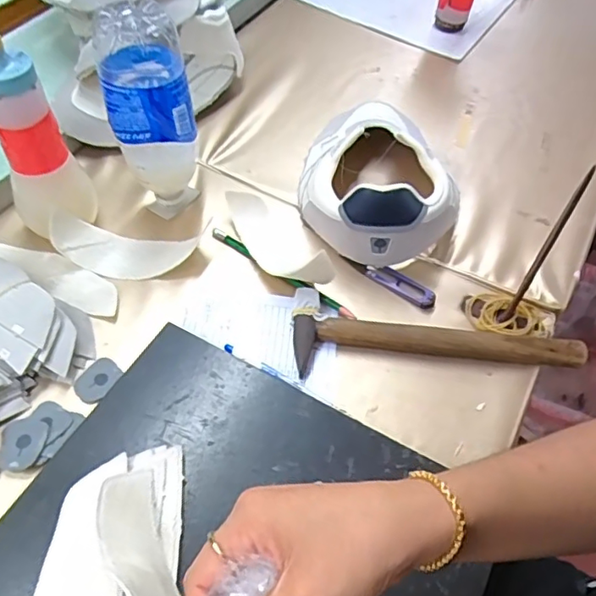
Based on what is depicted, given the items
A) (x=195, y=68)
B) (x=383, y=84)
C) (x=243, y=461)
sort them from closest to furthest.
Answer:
(x=243, y=461) → (x=195, y=68) → (x=383, y=84)

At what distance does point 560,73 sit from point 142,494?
2.473ft

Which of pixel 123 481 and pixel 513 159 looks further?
pixel 513 159

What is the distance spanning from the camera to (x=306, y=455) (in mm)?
412

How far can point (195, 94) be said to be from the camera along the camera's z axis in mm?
653

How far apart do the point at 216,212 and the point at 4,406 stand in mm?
263

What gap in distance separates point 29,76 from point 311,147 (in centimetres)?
31.0

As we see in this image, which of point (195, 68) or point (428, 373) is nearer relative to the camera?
point (428, 373)

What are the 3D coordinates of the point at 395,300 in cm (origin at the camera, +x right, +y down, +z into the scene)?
(9.2, 0.3, 52.4)

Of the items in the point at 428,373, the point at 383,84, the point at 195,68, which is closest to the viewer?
the point at 428,373

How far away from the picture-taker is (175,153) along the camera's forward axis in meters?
0.51

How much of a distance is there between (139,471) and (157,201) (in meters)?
0.29

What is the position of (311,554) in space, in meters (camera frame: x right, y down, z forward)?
(0.006, 0.110, 0.240)

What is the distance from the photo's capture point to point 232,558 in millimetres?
248

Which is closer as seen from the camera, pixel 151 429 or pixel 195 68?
pixel 151 429

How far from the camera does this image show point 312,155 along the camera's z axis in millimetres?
626

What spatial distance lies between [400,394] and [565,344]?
0.15 m

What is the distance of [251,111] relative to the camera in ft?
2.27

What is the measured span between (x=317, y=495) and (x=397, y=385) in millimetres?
230

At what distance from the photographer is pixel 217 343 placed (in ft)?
1.60

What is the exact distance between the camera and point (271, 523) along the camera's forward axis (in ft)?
0.81

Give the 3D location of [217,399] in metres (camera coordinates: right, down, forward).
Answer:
(-0.063, 0.079, 0.436)

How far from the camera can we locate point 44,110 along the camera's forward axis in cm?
45.6
